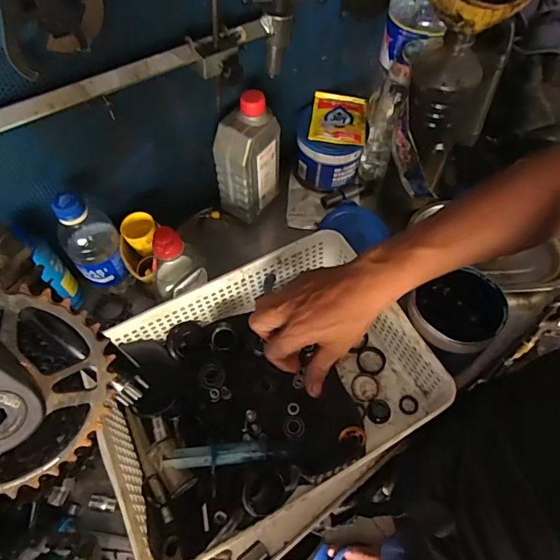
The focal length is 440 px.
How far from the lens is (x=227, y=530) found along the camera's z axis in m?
0.436

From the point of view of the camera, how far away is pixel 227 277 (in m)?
0.514

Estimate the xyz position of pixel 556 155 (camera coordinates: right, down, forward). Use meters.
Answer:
(0.234, -0.105, 0.367)

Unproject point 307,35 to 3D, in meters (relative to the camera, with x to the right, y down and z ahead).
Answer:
(0.036, -0.315, 0.559)

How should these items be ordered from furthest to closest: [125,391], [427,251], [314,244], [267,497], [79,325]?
1. [314,244]
2. [267,497]
3. [427,251]
4. [125,391]
5. [79,325]

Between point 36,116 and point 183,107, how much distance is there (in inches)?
6.93

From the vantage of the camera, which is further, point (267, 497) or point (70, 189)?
point (70, 189)

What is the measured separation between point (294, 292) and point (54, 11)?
0.318m

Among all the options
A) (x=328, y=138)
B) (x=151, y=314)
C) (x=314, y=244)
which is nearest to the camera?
(x=151, y=314)

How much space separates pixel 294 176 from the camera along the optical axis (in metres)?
0.690

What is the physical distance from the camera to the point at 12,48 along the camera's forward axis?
1.166 ft

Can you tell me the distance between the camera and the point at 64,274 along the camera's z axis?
52.6 cm

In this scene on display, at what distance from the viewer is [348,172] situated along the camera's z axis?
0.648 m

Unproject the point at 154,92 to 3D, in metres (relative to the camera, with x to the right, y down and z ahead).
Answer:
(-0.138, -0.207, 0.479)

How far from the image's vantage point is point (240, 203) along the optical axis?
60.9 centimetres

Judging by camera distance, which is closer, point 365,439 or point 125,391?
point 125,391

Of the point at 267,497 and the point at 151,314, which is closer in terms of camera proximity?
the point at 267,497

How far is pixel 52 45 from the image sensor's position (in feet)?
1.258

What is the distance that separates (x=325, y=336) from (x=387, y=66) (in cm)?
35.7

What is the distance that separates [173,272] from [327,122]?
1.021ft

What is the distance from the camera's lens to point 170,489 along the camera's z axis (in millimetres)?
443

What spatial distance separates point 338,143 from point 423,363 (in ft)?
1.058

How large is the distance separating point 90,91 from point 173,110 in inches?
4.79
